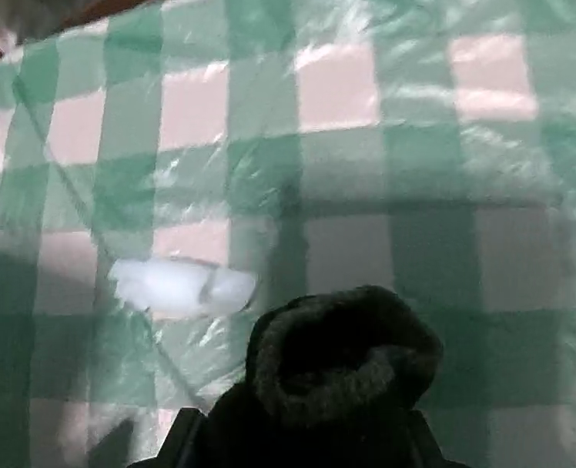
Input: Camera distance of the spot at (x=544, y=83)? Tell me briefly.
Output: It's about 15.4 cm away.
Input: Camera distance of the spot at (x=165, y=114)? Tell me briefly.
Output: It's about 18.9 cm away.
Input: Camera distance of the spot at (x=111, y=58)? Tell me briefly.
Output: It's about 19.9 cm away.
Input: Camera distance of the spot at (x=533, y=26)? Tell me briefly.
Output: It's about 15.6 cm away.
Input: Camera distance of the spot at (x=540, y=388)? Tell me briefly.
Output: It's about 13.3 cm away.
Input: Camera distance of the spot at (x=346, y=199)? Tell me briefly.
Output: It's about 16.5 cm away.
